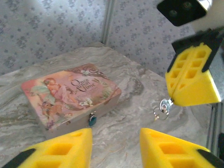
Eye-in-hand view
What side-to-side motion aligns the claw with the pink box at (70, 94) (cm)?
left: 12.7
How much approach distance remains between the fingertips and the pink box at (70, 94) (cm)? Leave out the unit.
26.6
